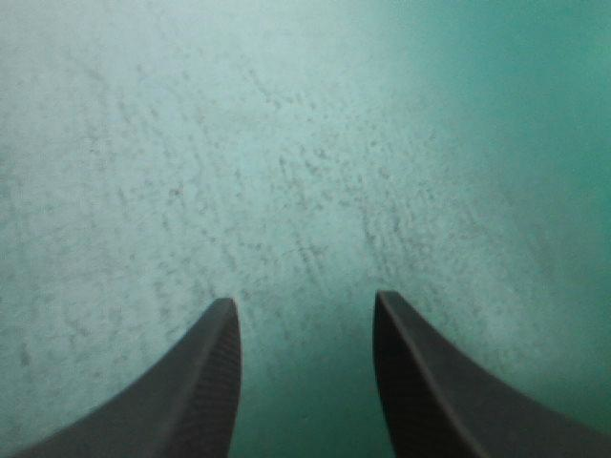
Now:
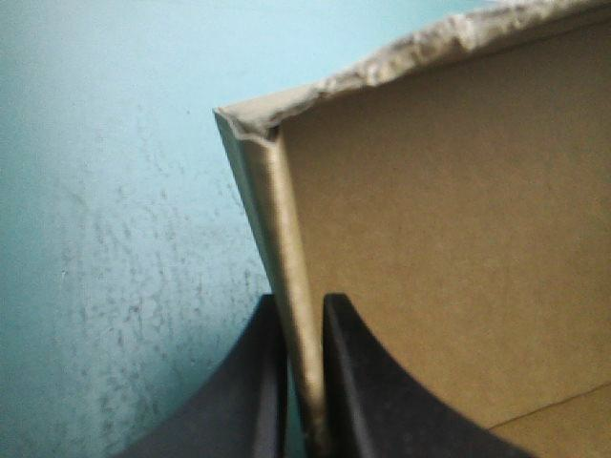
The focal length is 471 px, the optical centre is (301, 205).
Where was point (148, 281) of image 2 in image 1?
[185, 165]
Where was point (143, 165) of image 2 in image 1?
[160, 43]
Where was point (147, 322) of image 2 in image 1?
[191, 206]
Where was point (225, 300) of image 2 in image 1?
[265, 186]
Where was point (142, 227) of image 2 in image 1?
[170, 109]
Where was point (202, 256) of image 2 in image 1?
[237, 142]
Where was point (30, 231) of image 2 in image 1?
[46, 106]
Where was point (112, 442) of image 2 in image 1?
[172, 327]
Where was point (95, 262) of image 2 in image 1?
[126, 143]
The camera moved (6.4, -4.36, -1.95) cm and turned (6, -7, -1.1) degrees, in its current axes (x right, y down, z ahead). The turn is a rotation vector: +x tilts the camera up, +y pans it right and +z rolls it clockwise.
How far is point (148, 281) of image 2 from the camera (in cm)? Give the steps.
In image 1: (185, 165)
Lens distortion: small
With the camera's turn undone = (185, 165) rotated by (-6, 7, 1.1) degrees = (245, 213)
Parallax in x = 245 − 148 = 97 px
Pixels from centre = 245 − 301 = -56 px
Depth = (focal length × move right − pixels from centre × move ahead) / parallax = (471 × 6.4 − (-56) × (-1.95)) / 97 = (3014.4 − 109.2) / 97 = 2905.2 / 97 = 30.0 cm
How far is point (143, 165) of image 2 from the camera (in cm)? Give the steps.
In image 1: (160, 43)
Lens distortion: small
With the camera's turn undone = (160, 43) rotated by (-6, 7, 1.1) degrees = (226, 98)
Parallax in x = 226 − 143 = 83 px
Pixels from centre = 226 − 301 = -75 px
Depth = (focal length × move right − pixels from centre × move ahead) / parallax = (471 × 6.4 − (-75) × (-1.95)) / 83 = (3014.4 − 146.25) / 83 = 2868.15 / 83 = 34.6 cm
